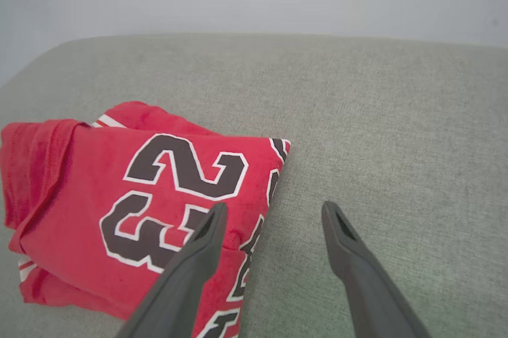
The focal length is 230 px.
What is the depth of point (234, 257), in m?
0.126
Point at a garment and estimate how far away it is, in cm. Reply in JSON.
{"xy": [113, 188], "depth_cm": 15.4}
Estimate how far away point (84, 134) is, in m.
0.184
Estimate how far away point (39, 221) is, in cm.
17.1
